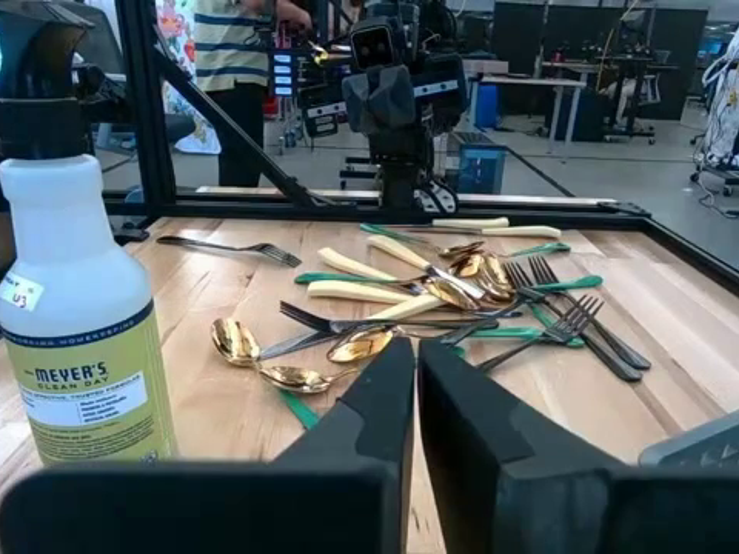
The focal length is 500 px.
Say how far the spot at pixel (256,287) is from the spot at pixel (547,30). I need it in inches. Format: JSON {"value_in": 191.8}
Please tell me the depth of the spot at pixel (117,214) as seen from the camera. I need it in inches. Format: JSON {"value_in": 30.0}
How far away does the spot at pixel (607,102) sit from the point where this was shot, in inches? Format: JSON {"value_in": 181.3}
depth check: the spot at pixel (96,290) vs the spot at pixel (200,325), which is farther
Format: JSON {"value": "spot at pixel (200,325)"}
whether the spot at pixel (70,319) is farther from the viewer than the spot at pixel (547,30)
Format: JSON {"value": false}
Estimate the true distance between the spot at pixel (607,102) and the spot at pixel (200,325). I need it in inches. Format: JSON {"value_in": 198.7}
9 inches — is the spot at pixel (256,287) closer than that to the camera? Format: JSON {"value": false}
